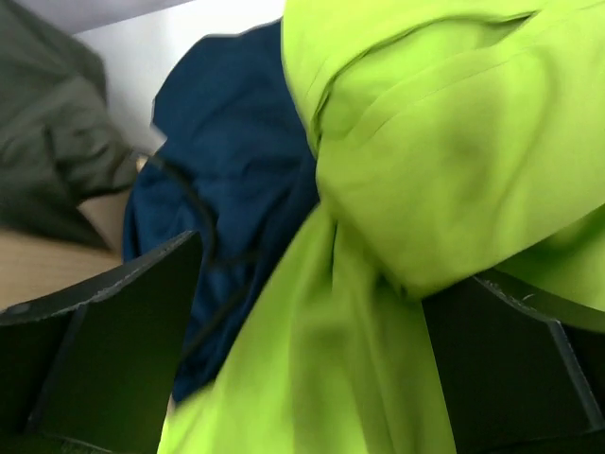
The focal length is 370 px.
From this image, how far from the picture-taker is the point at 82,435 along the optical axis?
0.072 meters

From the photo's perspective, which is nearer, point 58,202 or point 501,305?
point 501,305

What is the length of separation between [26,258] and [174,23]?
0.306 meters

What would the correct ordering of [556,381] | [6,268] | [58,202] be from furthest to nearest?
[58,202] > [6,268] > [556,381]

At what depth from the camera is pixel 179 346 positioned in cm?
12.1

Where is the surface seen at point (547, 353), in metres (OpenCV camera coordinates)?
(0.044, 0.022, 0.066)

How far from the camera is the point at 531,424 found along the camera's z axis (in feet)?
0.235

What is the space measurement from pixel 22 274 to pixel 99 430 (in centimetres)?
17.4

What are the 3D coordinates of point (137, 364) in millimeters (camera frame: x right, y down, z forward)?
(-43, 34, 93)

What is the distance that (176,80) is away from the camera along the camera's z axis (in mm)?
279

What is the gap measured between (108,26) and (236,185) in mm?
321

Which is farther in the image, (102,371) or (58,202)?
(58,202)

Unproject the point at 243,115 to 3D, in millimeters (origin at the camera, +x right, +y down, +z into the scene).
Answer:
(-43, -80, 249)

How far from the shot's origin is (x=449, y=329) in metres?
0.112

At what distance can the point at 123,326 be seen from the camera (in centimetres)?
8.4

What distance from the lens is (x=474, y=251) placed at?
0.104 m

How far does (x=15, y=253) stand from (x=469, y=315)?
23.3cm

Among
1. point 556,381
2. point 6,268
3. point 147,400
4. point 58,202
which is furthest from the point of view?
point 58,202

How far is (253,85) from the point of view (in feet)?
0.823

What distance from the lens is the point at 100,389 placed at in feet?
0.254

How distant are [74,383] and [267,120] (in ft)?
0.657

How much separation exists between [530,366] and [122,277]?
9.3 cm
